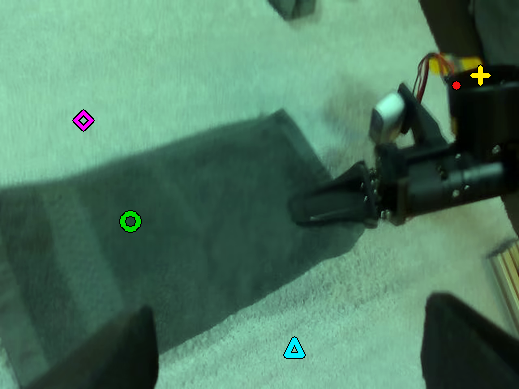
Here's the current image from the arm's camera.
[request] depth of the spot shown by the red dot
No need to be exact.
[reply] about 345 mm
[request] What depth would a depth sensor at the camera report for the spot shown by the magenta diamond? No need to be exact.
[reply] about 360 mm
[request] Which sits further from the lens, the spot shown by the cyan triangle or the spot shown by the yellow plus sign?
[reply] the spot shown by the cyan triangle
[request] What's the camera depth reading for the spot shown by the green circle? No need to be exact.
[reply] about 358 mm
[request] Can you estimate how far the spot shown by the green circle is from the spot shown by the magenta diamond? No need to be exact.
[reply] about 81 mm
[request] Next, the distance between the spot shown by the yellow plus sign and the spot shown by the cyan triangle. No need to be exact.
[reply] about 251 mm
